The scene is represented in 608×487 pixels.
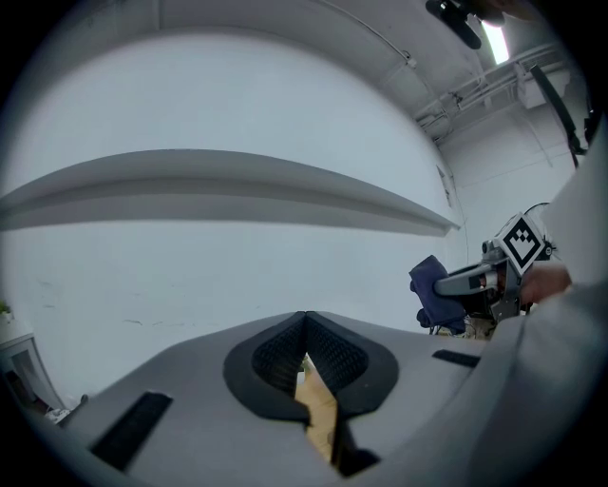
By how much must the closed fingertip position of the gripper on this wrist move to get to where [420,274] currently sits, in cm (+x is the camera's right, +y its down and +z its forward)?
(19.8, 0.2, 10.3)

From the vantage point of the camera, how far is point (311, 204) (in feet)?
1.924

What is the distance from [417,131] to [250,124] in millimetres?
2025

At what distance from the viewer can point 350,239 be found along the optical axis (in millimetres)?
659

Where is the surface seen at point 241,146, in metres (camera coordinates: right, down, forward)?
(-0.172, -0.266, 0.331)

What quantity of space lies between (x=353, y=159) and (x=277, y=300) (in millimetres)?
614

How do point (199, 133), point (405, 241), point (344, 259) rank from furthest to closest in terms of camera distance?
point (405, 241) > point (344, 259) > point (199, 133)

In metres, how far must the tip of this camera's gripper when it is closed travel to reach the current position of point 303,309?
0.459

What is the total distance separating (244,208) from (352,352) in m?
0.503

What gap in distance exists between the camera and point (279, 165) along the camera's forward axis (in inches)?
15.77

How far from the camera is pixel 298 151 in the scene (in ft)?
1.330

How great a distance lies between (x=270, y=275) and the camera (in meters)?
0.487

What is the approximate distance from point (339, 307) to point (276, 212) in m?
0.479

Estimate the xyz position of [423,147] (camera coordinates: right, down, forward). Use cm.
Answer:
(129.2, -104.1, 112.6)

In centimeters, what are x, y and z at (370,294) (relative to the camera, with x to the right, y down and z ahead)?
(33.7, 26.5, 68.2)

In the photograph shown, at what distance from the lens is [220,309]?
1.323 ft

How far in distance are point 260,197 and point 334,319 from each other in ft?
1.627

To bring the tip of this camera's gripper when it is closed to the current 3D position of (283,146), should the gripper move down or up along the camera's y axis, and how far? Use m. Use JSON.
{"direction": "up", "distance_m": 0.349}

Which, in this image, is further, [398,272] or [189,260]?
[398,272]

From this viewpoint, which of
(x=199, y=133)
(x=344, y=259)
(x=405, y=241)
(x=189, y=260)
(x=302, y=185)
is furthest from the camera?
(x=405, y=241)

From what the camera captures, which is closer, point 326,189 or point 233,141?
point 233,141

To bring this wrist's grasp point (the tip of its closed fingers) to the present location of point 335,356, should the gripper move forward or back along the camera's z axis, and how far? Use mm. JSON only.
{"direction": "back", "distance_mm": 37}

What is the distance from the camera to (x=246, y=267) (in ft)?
1.496

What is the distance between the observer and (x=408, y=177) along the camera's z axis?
0.727 meters

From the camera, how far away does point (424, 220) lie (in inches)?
43.64

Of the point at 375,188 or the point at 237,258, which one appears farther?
the point at 375,188

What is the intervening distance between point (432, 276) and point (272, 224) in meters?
0.478
